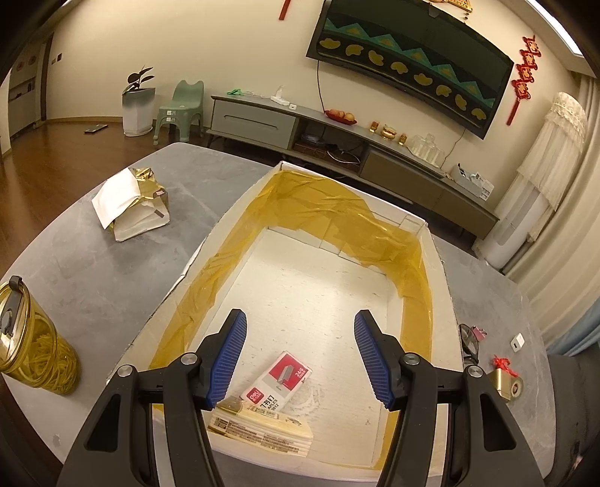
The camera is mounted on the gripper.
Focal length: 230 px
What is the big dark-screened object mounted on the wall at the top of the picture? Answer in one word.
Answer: Television
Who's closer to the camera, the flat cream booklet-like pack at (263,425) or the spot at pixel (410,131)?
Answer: The flat cream booklet-like pack at (263,425) is nearer.
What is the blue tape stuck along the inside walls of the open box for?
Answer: The tape inside the box is yellowish-brown, not blue, and the photo doesn't show what it's for.
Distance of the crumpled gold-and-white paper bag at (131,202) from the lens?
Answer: 25.2 cm or so.
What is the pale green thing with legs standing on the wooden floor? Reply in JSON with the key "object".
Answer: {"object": "chair"}
